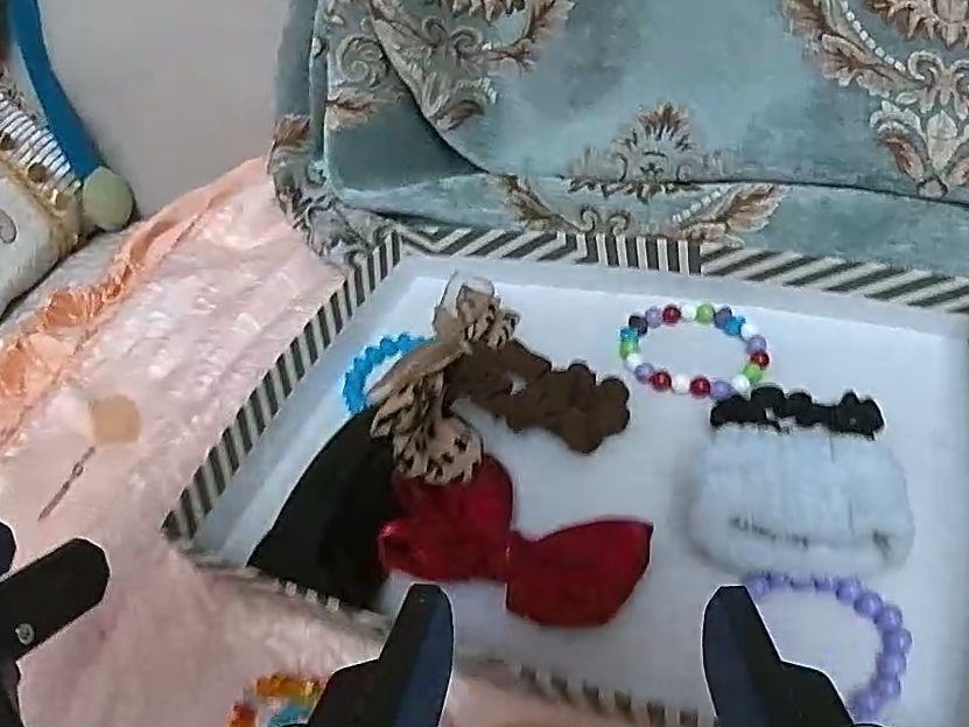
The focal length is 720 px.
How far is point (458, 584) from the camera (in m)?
0.277
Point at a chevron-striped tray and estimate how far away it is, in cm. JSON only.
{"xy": [912, 341], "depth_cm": 32.2}
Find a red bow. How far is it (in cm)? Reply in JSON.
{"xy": [569, 578], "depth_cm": 25.3}
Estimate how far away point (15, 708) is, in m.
0.101
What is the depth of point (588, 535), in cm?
26.6
